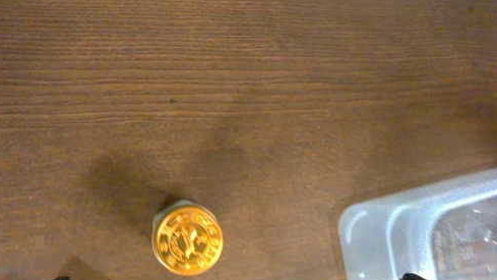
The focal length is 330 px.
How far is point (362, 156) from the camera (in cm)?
27.7
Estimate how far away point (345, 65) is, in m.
0.28
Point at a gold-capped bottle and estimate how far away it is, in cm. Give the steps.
Position in the image: (186, 240)
Edge pixels: (167, 207), (205, 270)
Span in pixels = sqrt((205 - 167)**2 + (270 - 207)**2) = 74 px
Real span ~ 4.3 cm
Distance from the camera = focal length * real span / span in pixels = 330 * 4.3 / 74 = 19.2 cm
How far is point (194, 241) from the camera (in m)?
0.19
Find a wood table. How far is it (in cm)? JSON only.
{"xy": [220, 86], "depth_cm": 25.1}
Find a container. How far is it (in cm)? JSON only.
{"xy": [391, 232], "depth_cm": 28.0}
